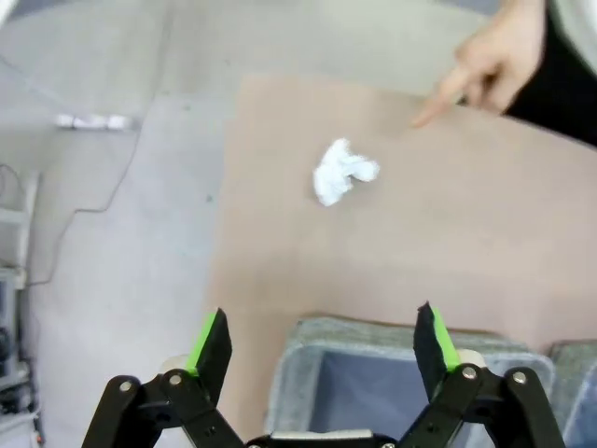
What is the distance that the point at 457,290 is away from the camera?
358 millimetres

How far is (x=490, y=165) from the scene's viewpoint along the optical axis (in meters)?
0.372

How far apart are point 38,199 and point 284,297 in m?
1.622

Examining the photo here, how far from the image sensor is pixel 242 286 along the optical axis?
1.215ft

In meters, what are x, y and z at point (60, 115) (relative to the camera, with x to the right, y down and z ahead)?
(-1.238, -0.578, 1.352)

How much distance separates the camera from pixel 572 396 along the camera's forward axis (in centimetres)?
26.0

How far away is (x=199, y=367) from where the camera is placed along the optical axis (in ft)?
0.339

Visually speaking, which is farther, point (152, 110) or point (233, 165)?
point (152, 110)

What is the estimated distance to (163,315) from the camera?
1.241m

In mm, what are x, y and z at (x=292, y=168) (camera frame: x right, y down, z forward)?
(-11, -68, 381)

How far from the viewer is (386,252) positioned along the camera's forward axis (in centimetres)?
36.7

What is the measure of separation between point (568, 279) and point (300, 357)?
0.365 meters

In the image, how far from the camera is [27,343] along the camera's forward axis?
1.272m

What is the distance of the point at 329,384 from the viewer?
0.348m

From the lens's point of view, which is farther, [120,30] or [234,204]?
[120,30]

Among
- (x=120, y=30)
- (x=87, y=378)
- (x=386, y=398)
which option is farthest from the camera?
(x=120, y=30)

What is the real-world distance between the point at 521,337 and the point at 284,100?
1.369 feet

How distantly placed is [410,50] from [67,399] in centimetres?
229.7

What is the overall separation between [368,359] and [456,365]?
0.272 m

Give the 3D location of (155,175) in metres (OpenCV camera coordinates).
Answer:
(-0.603, -0.219, 1.294)

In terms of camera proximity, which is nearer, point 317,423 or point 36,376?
point 317,423

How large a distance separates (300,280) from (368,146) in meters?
0.172

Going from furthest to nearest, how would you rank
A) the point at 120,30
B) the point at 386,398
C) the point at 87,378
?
1. the point at 120,30
2. the point at 87,378
3. the point at 386,398
